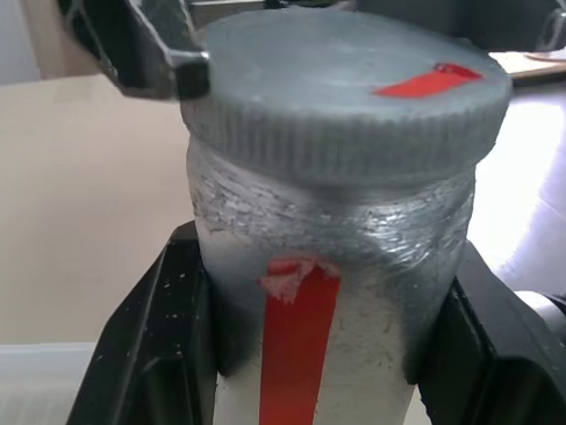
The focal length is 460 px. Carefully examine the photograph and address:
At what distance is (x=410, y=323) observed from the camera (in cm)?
6.7

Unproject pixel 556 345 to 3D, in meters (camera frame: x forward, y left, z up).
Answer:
(0.062, -0.036, -0.018)

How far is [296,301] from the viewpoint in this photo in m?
0.061

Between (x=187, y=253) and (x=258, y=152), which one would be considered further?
(x=187, y=253)

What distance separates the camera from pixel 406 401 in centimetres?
8.4

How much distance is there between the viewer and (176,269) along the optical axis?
0.231ft

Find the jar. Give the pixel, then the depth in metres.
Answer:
[326,303], 0.060 metres

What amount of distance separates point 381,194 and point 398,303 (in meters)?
0.017

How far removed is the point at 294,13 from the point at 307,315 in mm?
48

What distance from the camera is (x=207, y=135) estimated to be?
55mm

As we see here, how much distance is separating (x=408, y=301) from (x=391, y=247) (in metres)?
0.010

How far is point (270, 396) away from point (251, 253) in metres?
0.028

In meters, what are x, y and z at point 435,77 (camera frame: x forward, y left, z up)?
(0.057, -0.019, 0.017)

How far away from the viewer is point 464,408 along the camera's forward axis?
6.7 centimetres

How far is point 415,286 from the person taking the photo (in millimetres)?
63

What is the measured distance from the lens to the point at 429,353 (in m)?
0.077

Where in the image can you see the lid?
(345, 93)
